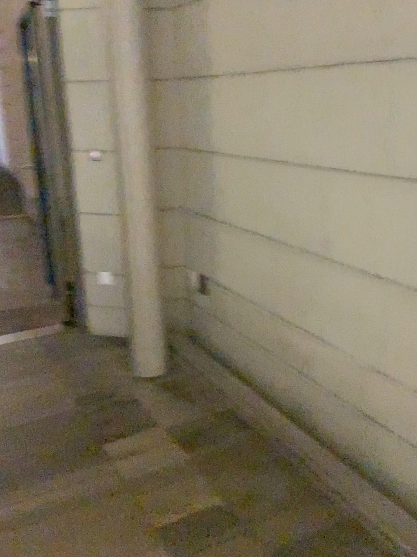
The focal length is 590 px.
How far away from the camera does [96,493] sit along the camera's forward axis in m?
2.43

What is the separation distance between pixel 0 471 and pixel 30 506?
0.31m

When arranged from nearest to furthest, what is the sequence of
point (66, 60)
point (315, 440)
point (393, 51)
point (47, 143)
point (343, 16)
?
point (393, 51) → point (343, 16) → point (315, 440) → point (66, 60) → point (47, 143)

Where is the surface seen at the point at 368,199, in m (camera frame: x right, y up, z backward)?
(0.61, 0.30, -2.23)

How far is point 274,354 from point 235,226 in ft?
2.31

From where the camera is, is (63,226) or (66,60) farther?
(63,226)

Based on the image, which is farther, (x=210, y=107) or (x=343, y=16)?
(x=210, y=107)

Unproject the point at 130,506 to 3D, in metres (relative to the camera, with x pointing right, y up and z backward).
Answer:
(-0.30, -0.88, -2.34)

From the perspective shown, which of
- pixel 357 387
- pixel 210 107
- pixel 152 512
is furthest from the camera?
pixel 210 107

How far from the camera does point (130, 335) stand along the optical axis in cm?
336

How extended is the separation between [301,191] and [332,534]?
1378 millimetres

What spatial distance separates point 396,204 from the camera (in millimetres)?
2109

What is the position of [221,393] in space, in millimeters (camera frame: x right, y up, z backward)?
(70, -598, -3114)

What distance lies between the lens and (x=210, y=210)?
337 cm

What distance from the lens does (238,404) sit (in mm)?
2950

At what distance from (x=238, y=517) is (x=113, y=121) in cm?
207

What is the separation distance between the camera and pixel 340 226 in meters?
2.40

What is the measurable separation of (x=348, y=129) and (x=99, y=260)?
2.05 metres

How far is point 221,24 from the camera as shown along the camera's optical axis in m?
2.92

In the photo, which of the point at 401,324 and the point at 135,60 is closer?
the point at 401,324

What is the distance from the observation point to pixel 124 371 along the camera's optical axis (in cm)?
344

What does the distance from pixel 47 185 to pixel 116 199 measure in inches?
35.1

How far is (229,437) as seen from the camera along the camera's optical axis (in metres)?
2.76
